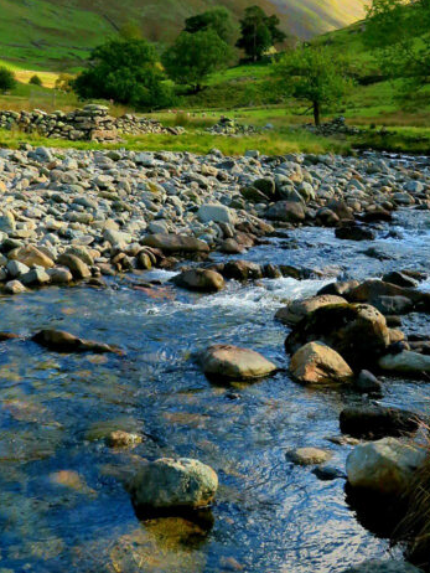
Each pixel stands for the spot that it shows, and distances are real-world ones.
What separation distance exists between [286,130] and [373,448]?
41.1 meters

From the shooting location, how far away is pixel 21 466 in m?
6.27

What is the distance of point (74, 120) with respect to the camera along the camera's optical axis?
132 ft

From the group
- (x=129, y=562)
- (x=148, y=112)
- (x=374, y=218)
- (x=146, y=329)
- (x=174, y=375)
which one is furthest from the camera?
(x=148, y=112)

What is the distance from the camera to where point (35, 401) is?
7.63 m

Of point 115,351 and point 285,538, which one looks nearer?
point 285,538

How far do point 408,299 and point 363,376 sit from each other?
310 centimetres

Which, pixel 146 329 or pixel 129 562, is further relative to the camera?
pixel 146 329

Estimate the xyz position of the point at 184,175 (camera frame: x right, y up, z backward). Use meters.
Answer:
(-0.97, 3.54, -22.42)

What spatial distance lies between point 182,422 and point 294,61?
4814 cm

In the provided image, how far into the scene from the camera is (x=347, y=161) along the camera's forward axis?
102 ft

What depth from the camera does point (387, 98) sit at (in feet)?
225

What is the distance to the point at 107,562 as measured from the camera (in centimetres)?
505

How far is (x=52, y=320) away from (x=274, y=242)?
7221 millimetres

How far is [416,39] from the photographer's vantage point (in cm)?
3819

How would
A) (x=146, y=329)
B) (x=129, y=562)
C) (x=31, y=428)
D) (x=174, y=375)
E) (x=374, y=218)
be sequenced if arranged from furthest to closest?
(x=374, y=218)
(x=146, y=329)
(x=174, y=375)
(x=31, y=428)
(x=129, y=562)

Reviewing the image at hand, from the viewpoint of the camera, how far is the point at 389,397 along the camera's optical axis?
7.78 m

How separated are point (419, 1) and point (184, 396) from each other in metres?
34.8

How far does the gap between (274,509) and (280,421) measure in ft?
5.26

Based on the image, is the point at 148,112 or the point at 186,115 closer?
the point at 186,115

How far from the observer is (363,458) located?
579cm

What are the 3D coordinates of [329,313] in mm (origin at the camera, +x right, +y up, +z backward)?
(1494, -325, -9392)

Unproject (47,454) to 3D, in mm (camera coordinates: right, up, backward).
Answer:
(-1439, -1422, -6501)
